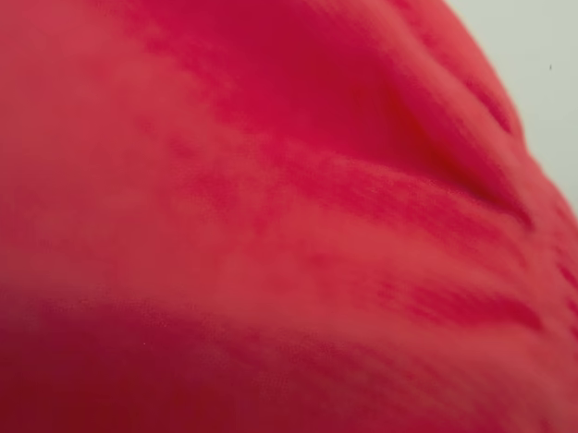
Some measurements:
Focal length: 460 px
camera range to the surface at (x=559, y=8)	63.9cm
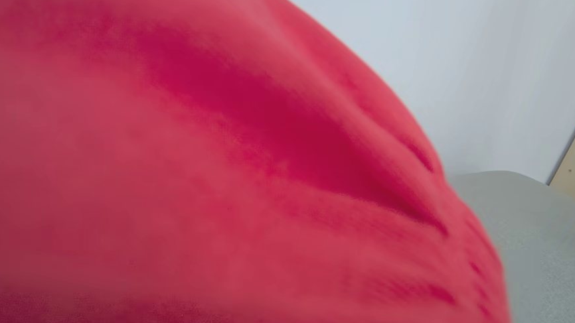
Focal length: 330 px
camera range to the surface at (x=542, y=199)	80.0cm
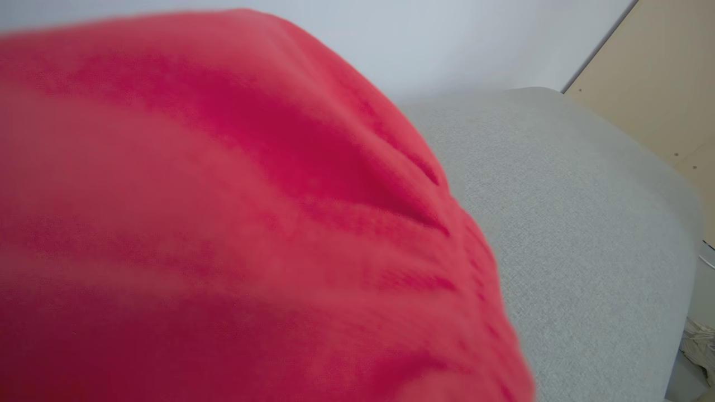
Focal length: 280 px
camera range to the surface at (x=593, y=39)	79.8cm
